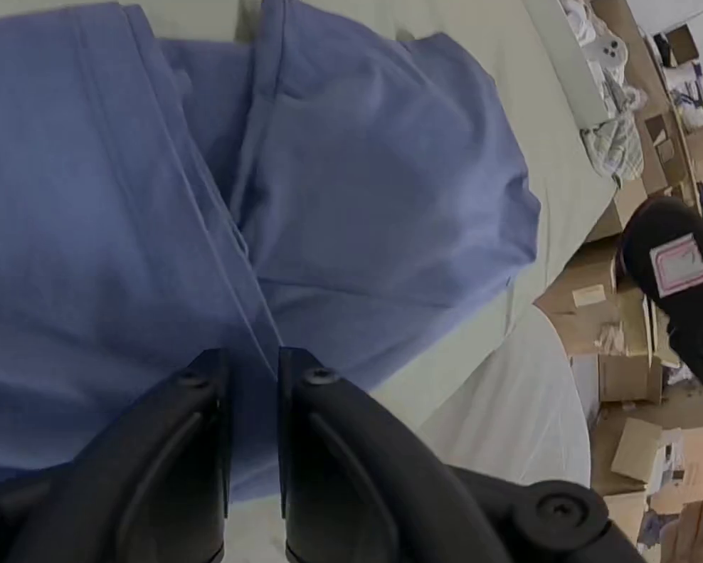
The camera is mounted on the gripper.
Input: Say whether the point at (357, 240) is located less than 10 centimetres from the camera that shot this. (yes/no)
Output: no
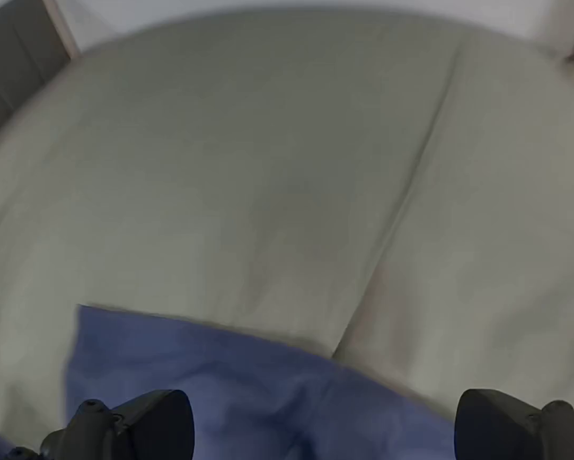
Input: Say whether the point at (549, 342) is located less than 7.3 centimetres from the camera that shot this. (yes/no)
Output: no
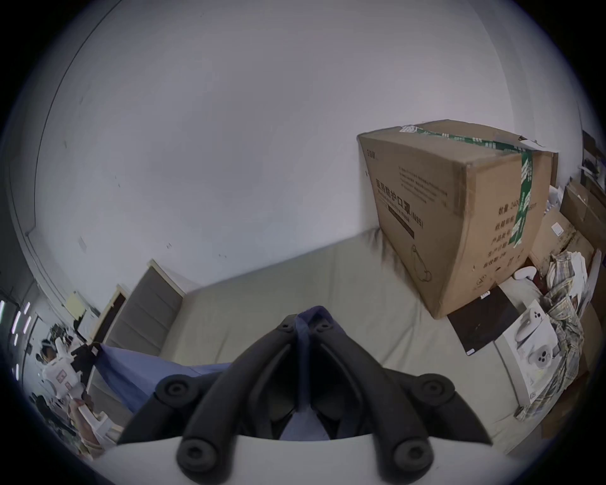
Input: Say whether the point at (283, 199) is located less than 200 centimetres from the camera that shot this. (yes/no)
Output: yes
